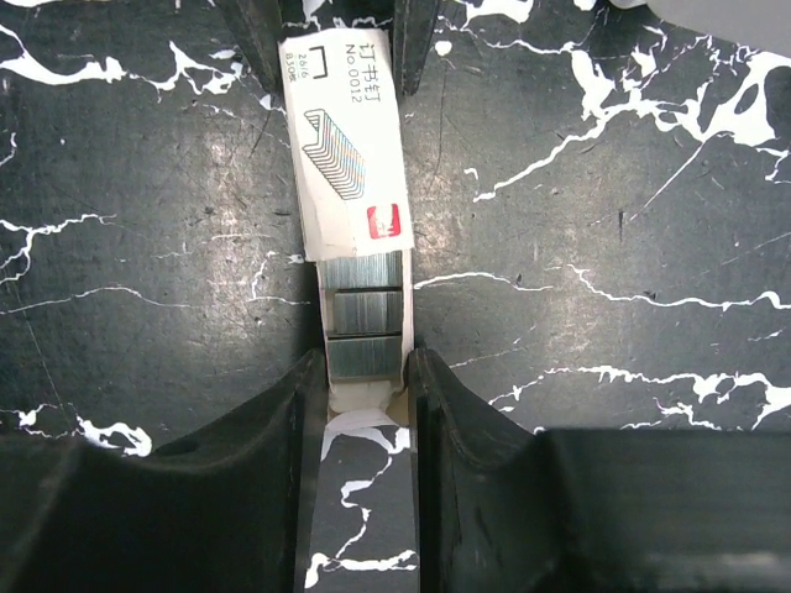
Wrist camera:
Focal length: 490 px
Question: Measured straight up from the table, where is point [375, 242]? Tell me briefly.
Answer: Relative to the table, the height of point [375, 242] is 21 mm.

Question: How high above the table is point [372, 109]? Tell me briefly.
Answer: Measured up from the table, point [372, 109] is at 22 mm.

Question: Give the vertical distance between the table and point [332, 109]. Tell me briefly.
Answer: Relative to the table, the height of point [332, 109] is 23 mm.

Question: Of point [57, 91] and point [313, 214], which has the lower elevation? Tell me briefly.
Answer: Of point [57, 91] and point [313, 214], point [57, 91] is lower.

